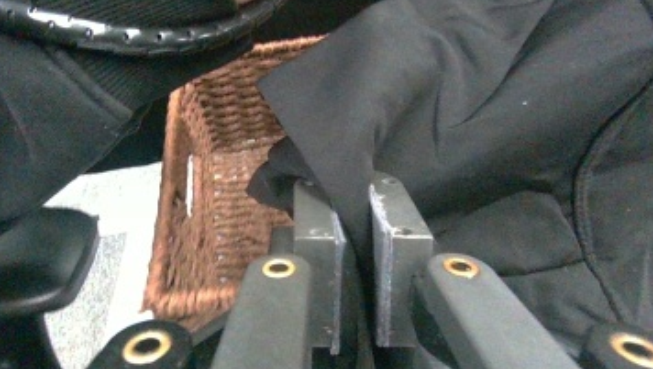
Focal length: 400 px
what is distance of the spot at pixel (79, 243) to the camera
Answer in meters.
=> 0.300
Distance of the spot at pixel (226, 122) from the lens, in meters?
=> 0.419
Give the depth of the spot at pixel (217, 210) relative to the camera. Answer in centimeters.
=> 37.9
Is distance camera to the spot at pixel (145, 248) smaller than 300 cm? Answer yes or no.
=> Yes.
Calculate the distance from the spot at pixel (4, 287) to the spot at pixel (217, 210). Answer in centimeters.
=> 17.1
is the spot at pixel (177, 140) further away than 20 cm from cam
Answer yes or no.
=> Yes.
